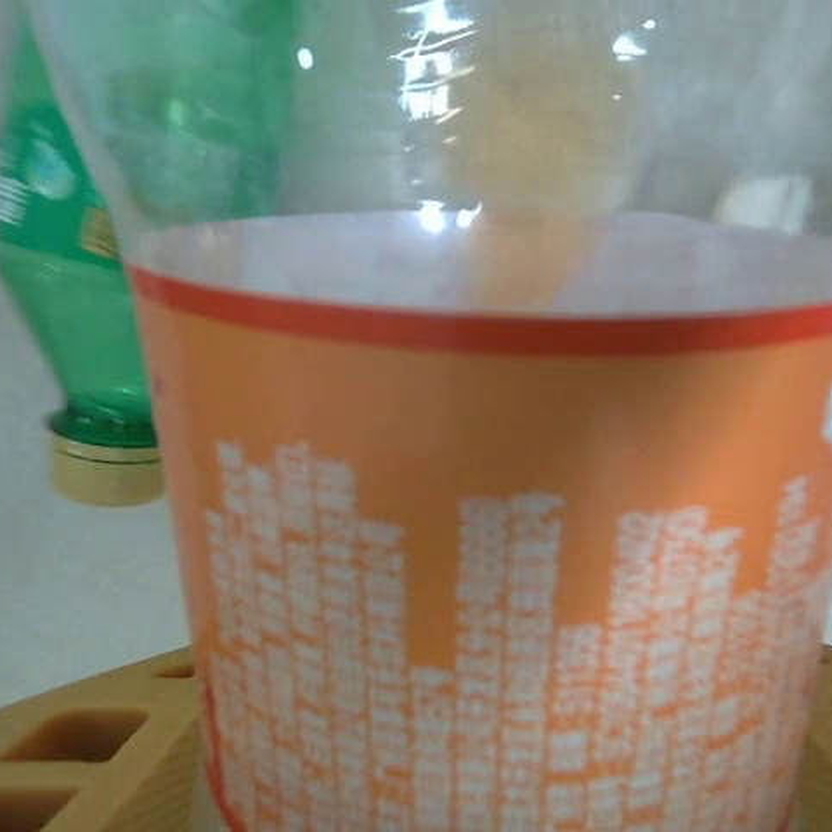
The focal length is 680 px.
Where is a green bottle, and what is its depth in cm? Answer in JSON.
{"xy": [54, 250], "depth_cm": 13.8}
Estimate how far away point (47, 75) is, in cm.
13.3
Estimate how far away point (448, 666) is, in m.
0.052
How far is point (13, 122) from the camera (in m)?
0.136
